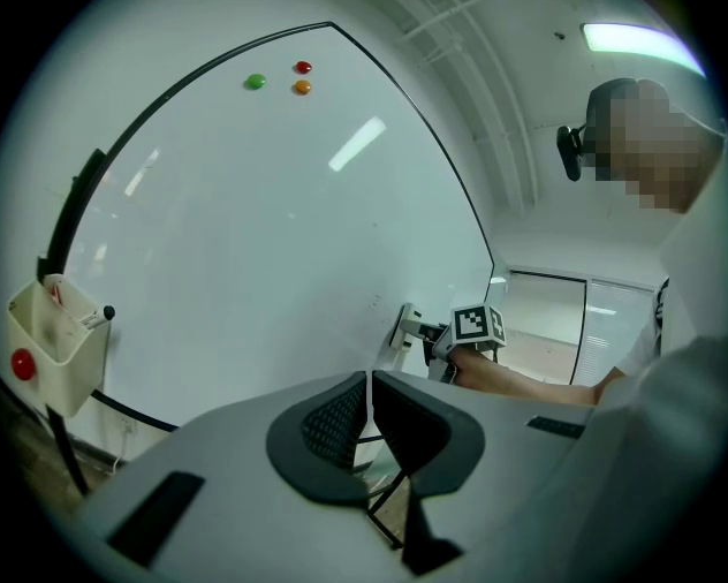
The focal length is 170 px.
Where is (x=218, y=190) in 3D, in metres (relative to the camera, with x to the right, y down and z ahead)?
(-0.188, -0.129, 0.167)

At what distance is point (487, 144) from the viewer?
54.42 inches

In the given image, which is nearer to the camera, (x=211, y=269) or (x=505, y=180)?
(x=211, y=269)

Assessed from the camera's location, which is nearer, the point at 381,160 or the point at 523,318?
the point at 381,160

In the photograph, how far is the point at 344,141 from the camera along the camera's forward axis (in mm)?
254

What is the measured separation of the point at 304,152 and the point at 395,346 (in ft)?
1.331

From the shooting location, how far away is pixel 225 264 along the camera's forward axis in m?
0.190

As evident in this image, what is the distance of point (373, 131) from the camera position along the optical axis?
284mm

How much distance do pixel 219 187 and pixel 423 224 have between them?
41.8 cm

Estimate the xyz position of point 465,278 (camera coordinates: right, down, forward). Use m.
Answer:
(0.393, -0.050, 0.615)

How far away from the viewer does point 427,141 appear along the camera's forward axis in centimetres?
38.5

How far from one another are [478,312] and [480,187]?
2.212 metres

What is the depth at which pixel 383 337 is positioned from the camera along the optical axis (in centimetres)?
38.0

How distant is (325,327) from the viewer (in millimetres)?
292

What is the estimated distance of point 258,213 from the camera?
20.4 cm

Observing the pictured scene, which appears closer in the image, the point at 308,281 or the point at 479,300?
the point at 308,281

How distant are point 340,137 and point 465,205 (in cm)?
52.3

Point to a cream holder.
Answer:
(48, 345)
